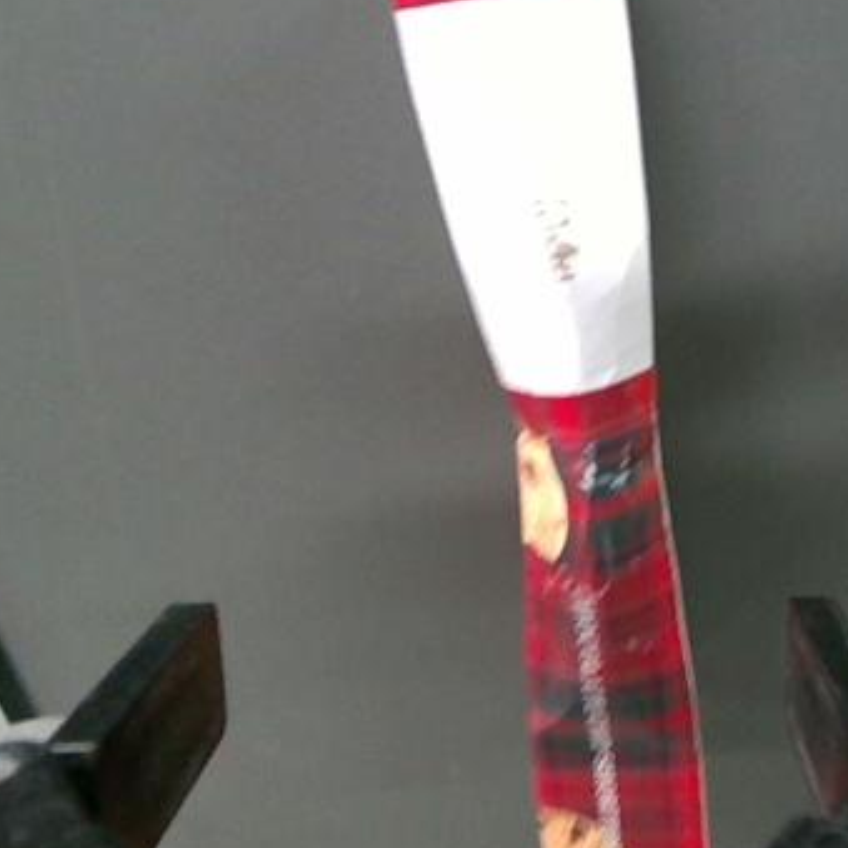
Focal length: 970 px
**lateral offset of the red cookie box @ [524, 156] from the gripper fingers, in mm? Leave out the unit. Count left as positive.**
-5

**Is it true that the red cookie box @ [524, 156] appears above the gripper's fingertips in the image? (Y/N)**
Y

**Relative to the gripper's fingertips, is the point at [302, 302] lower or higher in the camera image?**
higher

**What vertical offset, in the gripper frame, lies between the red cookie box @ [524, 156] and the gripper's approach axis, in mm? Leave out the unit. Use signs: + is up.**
+74

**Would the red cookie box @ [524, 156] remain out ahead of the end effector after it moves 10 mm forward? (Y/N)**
Y

